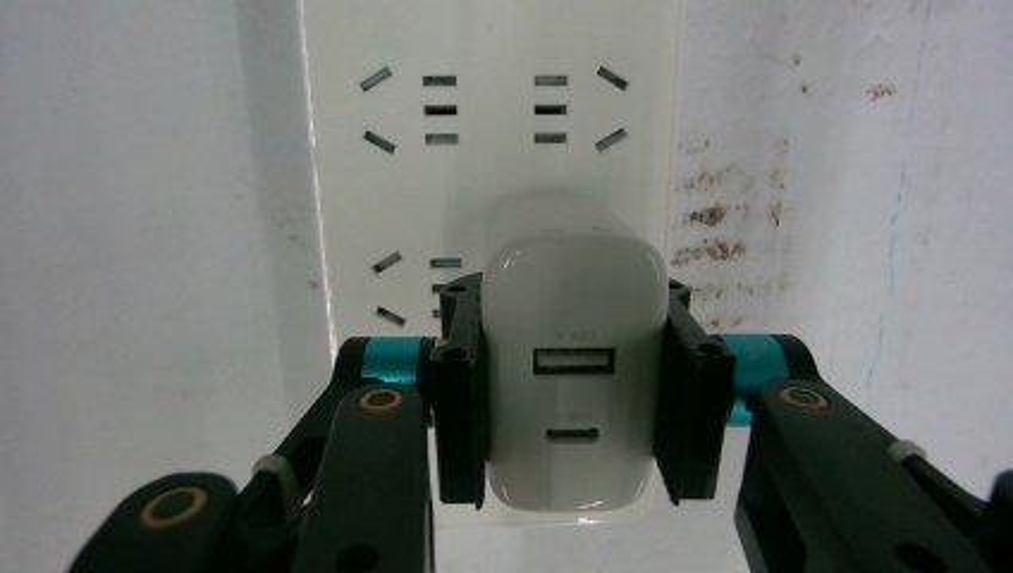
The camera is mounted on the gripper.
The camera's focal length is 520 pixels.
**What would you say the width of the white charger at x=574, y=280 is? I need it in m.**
Approximately 0.029 metres.

